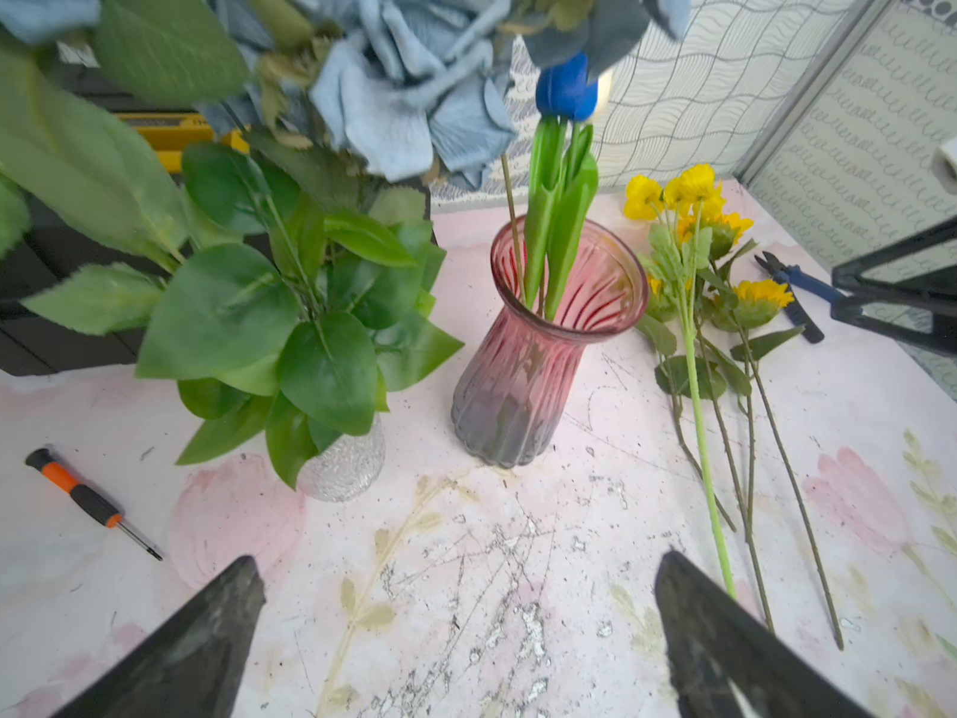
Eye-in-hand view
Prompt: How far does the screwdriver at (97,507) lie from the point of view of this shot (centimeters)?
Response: Approx. 32.6 cm

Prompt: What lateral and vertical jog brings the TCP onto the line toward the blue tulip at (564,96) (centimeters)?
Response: Right: 5.4 cm, up: 10.3 cm

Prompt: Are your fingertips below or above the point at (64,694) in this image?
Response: Above

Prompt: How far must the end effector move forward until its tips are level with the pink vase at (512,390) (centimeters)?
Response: Approx. 20.0 cm

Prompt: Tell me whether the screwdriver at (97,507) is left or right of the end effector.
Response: Left

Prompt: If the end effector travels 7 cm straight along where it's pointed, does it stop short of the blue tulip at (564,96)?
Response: Yes

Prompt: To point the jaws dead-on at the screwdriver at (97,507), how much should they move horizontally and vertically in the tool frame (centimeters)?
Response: Left: 29.2 cm, down: 16.6 cm

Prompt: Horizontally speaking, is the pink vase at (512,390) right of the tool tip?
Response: Yes

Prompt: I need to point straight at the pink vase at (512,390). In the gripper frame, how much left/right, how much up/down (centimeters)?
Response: Right: 4.1 cm, down: 7.8 cm

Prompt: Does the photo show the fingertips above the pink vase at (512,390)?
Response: No

